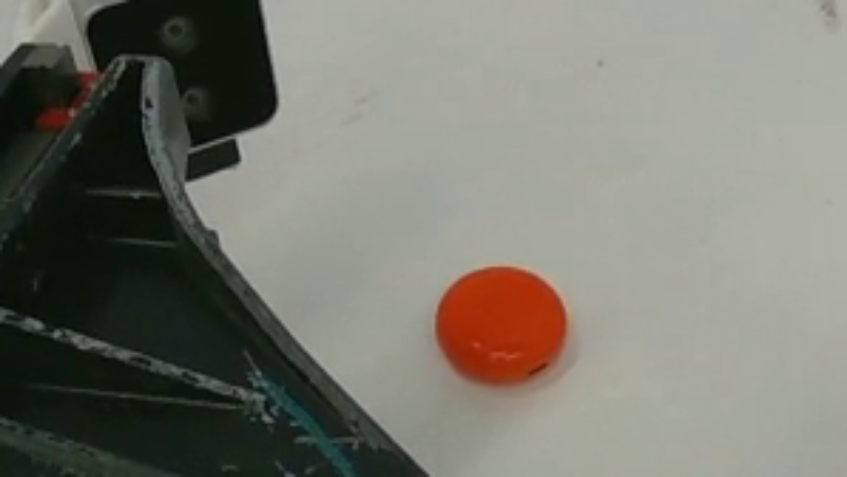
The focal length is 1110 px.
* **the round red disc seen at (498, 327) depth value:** 40.5 centimeters
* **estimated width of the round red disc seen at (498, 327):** 4.8 centimeters
